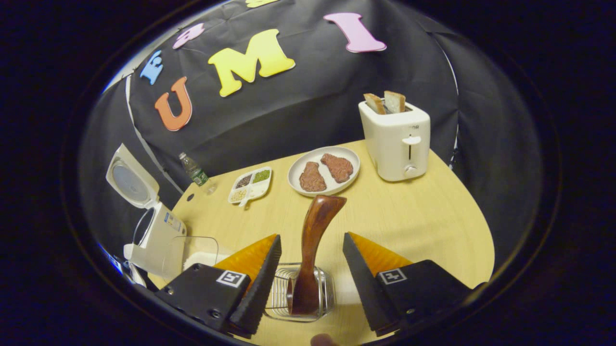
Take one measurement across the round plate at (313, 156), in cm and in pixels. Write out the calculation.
Real size ≈ 19.7 cm
Edge pixels: (288, 174), (359, 168)
Size in the image = √((359 - 288)² + (174 - 168)²) = 71 px
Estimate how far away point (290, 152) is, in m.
0.655
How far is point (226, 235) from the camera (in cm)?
34.5
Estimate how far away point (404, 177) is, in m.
0.288
